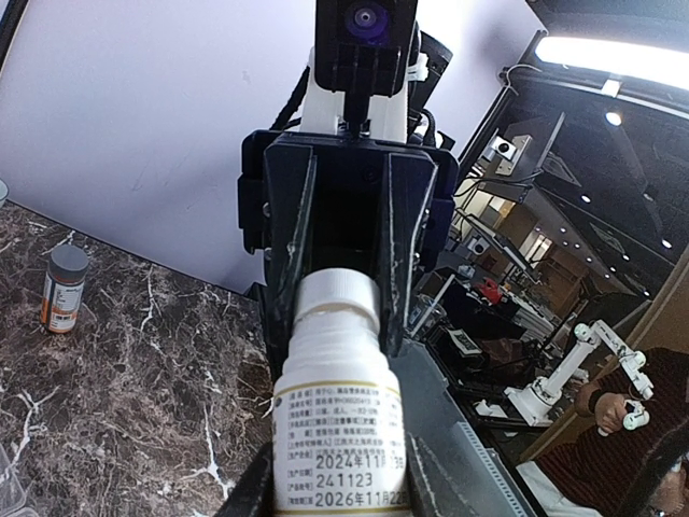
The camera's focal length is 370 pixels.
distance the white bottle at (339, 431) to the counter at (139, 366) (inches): 18
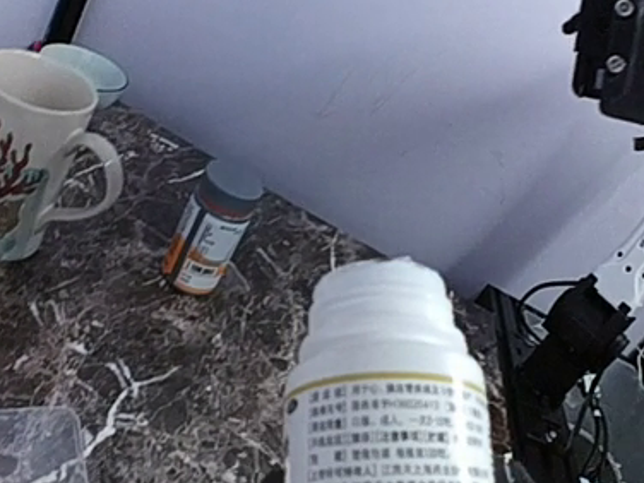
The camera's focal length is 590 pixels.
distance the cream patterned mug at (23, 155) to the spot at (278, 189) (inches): 19
